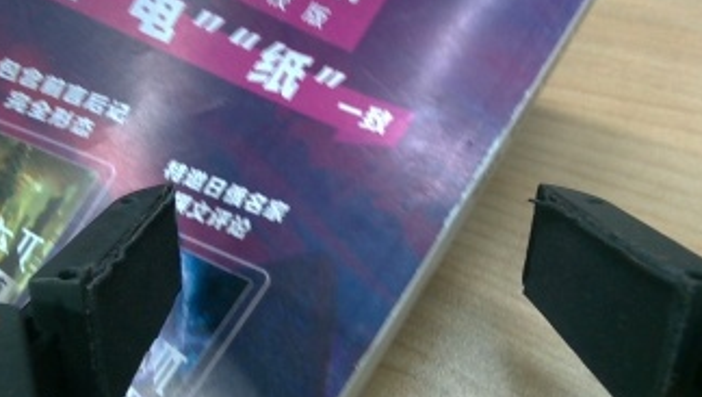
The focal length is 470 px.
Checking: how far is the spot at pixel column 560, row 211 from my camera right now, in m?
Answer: 0.081 m.
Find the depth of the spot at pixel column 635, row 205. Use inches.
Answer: 5.5 in.
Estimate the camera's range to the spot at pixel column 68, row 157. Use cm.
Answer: 9.9 cm.
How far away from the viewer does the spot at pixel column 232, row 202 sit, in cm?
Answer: 9.7 cm.
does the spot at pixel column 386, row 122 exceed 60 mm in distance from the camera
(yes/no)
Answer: Yes.
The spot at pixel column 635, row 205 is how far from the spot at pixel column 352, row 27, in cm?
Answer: 9.6 cm.
